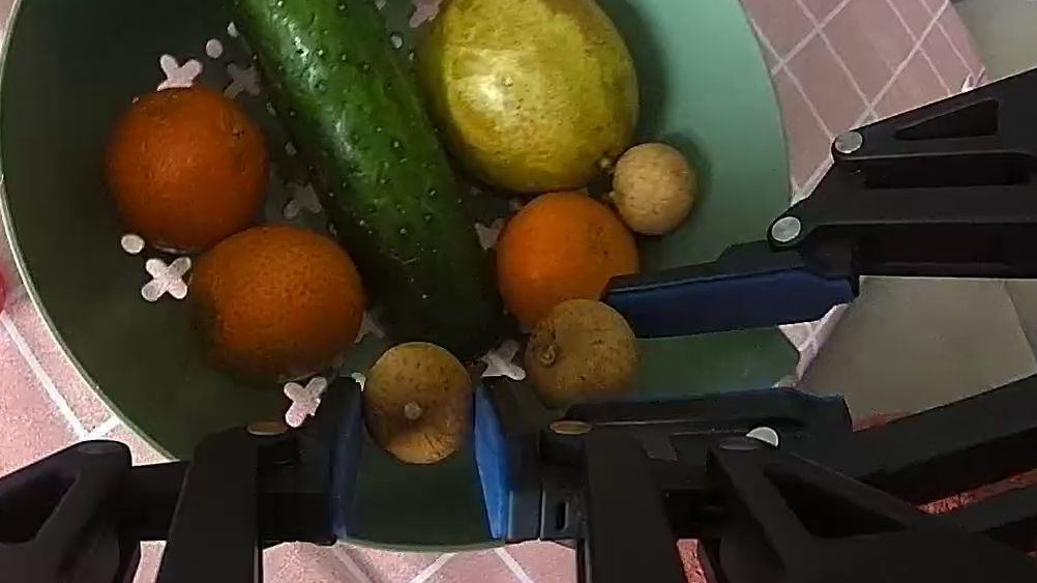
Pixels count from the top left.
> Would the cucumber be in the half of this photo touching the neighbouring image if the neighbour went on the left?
yes
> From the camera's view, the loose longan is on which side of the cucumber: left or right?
right
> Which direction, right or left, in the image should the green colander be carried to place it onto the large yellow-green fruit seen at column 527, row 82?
right
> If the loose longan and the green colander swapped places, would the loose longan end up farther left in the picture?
yes
